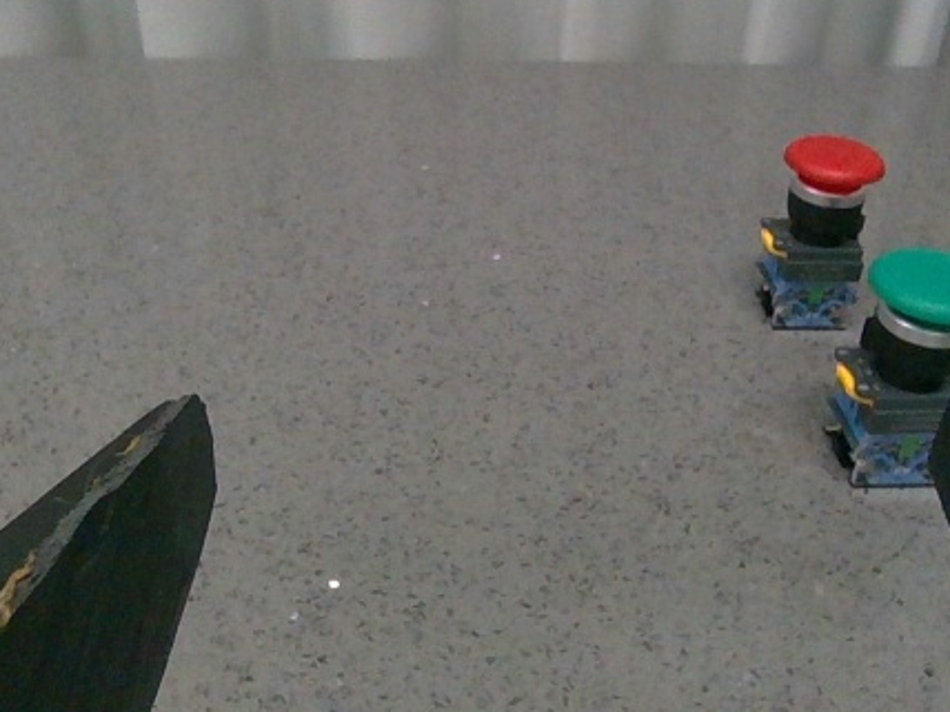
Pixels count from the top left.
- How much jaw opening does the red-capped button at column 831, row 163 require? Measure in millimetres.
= 36
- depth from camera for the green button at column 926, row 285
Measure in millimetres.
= 271
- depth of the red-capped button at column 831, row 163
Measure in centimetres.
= 34.4
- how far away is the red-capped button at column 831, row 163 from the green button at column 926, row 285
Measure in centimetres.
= 8.5
